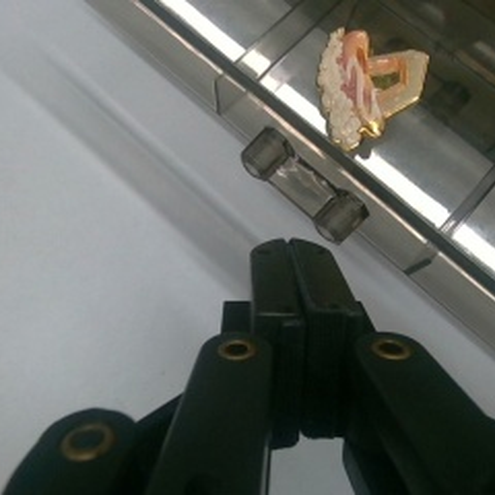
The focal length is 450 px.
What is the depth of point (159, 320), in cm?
14.6
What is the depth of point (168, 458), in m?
0.05
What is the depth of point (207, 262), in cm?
15.2
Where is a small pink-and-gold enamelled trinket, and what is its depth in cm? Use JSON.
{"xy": [372, 87], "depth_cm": 13.0}
